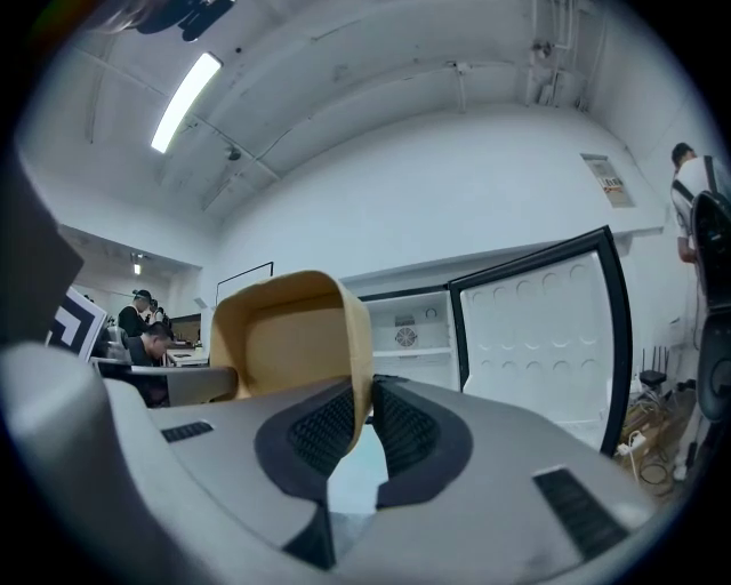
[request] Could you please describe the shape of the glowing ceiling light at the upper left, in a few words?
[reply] Long, narrow rectangular strip
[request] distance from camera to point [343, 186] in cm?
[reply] 144.7 cm
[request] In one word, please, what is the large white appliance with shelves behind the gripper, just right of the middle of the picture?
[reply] Refrigerator
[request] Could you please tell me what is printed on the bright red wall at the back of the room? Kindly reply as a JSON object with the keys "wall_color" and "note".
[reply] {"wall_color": "white", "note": "The wall at the back of the room is white, not bright red, and its large surface looks plain apart from a small poster or sign towards the right."}
